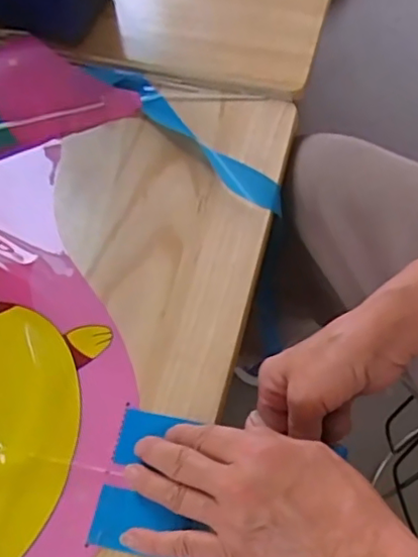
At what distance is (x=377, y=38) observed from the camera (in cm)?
125.6

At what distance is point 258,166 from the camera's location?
0.503 meters

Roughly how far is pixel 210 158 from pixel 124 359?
0.175m

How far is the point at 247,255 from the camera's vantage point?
46.8cm

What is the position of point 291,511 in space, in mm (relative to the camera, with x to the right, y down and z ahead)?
(45, 127, 305)

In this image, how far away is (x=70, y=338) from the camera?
449 mm

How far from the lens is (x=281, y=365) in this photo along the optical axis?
39.4 centimetres

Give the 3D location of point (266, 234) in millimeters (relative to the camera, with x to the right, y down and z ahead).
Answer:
(46, -30, 479)

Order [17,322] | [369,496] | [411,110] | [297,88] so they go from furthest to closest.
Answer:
[411,110] → [297,88] → [17,322] → [369,496]

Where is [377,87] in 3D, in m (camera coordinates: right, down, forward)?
(0.326, -0.350, 1.205)

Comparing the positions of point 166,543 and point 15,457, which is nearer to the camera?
point 166,543

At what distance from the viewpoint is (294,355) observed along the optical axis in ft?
1.268

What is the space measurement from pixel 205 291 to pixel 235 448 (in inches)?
5.79

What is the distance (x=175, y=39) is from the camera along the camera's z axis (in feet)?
1.877

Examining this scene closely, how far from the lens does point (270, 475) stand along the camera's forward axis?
0.316m

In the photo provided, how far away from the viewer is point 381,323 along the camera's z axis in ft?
1.170

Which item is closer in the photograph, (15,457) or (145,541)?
(145,541)

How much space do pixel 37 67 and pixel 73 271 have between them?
18.5cm

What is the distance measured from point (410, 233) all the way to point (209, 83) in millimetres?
216

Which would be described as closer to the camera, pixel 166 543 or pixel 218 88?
pixel 166 543

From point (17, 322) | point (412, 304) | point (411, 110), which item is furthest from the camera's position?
point (411, 110)

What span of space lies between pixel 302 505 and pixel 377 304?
0.131m

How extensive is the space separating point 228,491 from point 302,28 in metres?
0.412
